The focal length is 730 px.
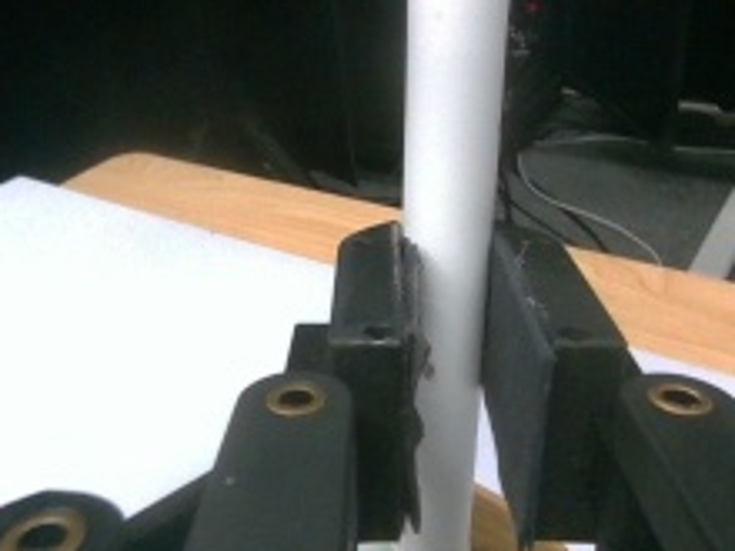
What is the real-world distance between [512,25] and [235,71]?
0.78 meters

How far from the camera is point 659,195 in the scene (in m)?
1.65

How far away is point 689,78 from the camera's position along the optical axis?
6.068 ft

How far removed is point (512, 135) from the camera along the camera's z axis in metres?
1.79

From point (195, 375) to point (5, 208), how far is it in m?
0.25

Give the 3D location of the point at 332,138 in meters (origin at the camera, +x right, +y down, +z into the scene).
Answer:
(-0.077, -0.303, 1.597)

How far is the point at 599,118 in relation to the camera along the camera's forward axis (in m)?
2.01

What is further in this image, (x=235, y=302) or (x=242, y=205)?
(x=242, y=205)

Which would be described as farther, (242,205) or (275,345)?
(242,205)

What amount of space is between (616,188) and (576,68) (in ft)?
1.34

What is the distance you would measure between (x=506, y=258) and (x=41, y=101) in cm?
112.6

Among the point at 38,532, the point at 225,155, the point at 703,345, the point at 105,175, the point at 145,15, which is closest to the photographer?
the point at 38,532

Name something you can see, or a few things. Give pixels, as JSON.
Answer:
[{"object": "stick", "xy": [456, 101]}]

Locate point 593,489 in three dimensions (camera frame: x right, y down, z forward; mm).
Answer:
(24, 23, 78)

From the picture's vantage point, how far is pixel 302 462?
62 millimetres

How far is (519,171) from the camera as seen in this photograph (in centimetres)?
180.6

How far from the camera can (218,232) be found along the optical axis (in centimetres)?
47.3

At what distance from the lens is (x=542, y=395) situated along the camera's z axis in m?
0.07
